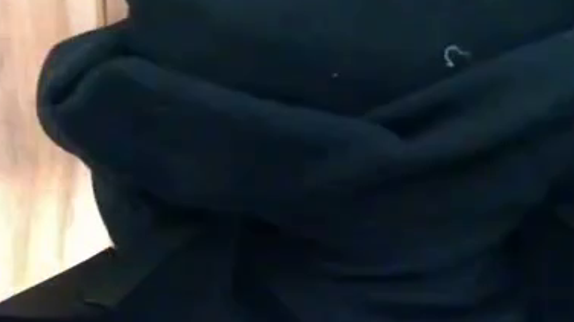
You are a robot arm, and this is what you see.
Prompt: Report the depth value at point [544, 74].
Response: Roughly 78mm

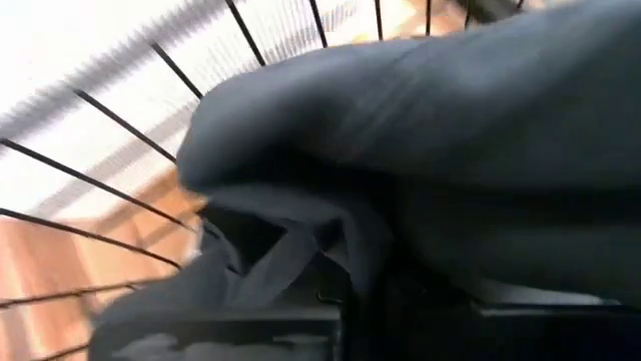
Prompt: Report the depth value at point [391, 337].
Response: Roughly 69mm

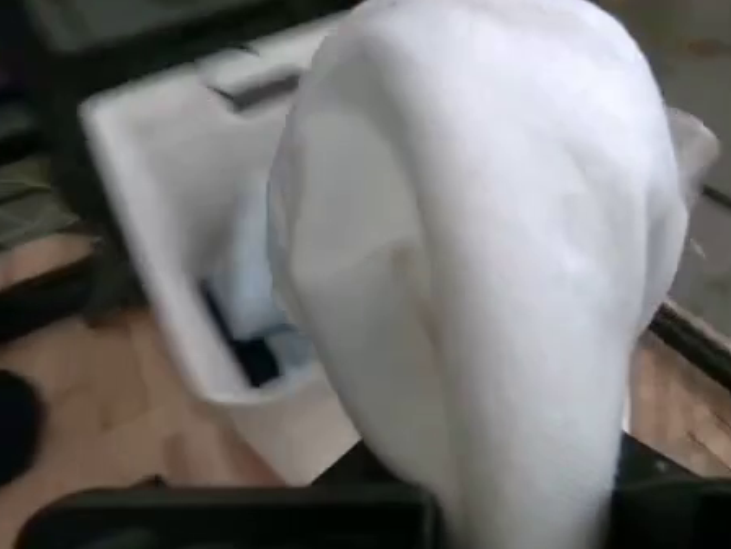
Prompt: Report the depth value at point [253, 414].
Response: Roughly 210mm

